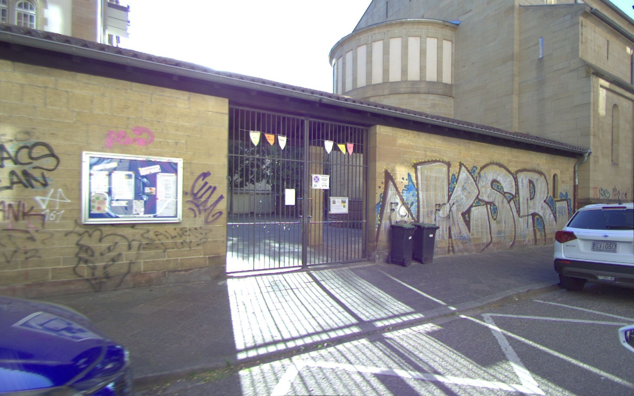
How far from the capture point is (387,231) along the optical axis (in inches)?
311

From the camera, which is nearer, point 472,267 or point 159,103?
point 159,103

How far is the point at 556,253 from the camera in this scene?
578 centimetres

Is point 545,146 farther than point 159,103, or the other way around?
point 545,146

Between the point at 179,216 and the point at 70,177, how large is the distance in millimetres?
1585

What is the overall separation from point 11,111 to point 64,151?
733mm

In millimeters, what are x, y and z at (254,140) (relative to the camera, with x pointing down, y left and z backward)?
(-1113, 1268, -6308)

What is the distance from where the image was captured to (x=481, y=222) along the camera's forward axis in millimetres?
9824

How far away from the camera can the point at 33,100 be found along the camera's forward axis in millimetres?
4501

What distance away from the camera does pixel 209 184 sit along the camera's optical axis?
18.8 feet

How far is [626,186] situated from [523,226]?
8.26m

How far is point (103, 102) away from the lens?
4900mm

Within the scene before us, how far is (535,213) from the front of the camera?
1138cm

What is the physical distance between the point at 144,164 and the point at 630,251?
769 cm

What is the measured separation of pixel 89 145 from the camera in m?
4.83

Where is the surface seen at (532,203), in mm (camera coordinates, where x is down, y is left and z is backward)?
(100, -7410, -11294)

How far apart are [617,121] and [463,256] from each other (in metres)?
11.9

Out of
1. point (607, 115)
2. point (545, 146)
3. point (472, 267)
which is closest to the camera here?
point (472, 267)

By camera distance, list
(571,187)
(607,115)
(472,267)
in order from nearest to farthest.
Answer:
(472,267) < (571,187) < (607,115)

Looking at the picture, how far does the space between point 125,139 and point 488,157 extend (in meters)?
9.55

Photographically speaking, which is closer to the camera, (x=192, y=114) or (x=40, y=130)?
(x=40, y=130)

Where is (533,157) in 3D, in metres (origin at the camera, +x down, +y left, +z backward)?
(-1.44, -7.49, -11.35)

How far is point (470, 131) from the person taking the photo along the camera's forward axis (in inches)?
367
